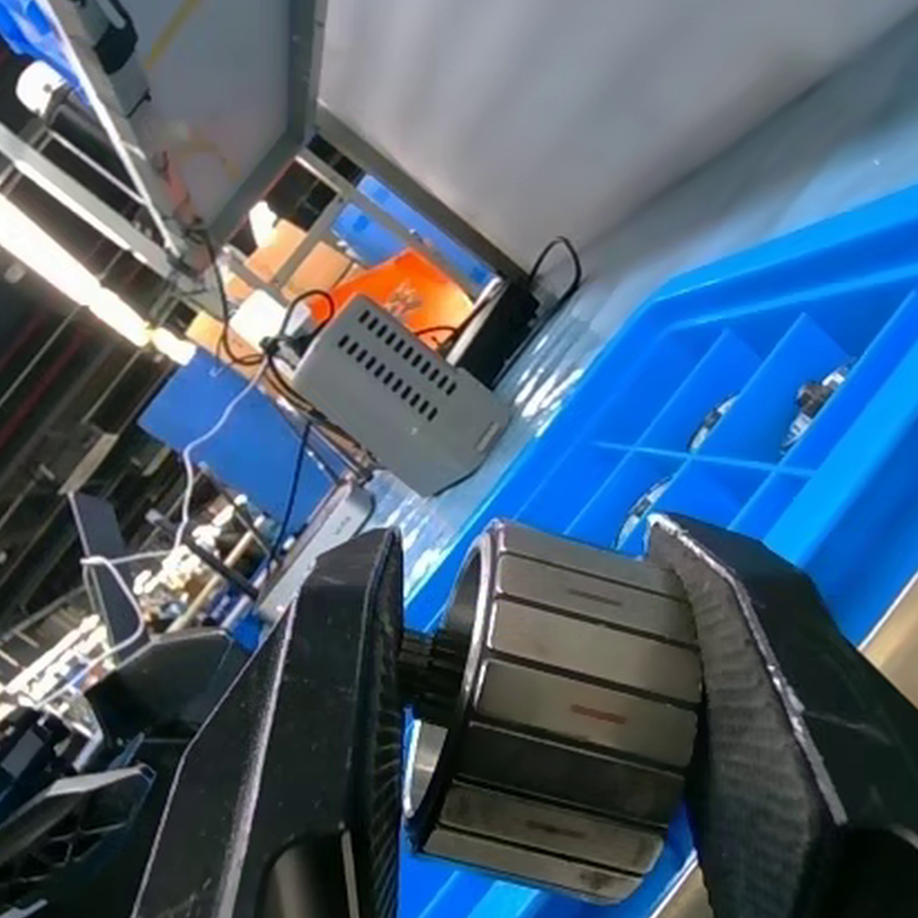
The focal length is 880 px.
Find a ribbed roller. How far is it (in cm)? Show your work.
Location: (549, 783)
Opposite edges: (503, 877), (597, 549)
Apparent span = √((597 - 503)² + (877 - 549)²) = 341 px
True span ≈ 3.5 cm
Distance from the camera = focal length · true span / apparent span = 880 · 3.5 / 341 = 9.0 cm
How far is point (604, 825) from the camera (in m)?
0.084
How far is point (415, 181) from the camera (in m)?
1.224
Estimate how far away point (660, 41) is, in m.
0.681
